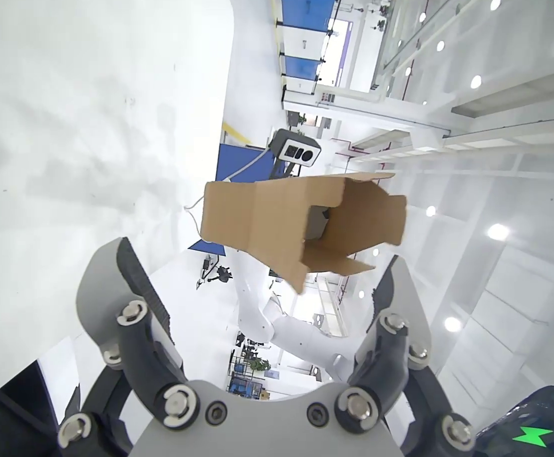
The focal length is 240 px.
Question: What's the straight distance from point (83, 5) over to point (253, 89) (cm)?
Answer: The direct distance between point (83, 5) and point (253, 89) works out to 434.3 cm.

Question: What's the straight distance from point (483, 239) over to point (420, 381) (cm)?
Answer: The direct distance between point (483, 239) and point (420, 381) works out to 621.1 cm.

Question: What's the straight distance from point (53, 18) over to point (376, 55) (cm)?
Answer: The direct distance between point (53, 18) and point (376, 55) works out to 819.0 cm.

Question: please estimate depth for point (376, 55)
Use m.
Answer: In this image, the depth of point (376, 55) is roughly 6.526 m.

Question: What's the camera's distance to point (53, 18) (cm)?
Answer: The camera sees point (53, 18) at a depth of 18.5 cm.

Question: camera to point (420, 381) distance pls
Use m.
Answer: From the lens, point (420, 381) is about 0.069 m away.

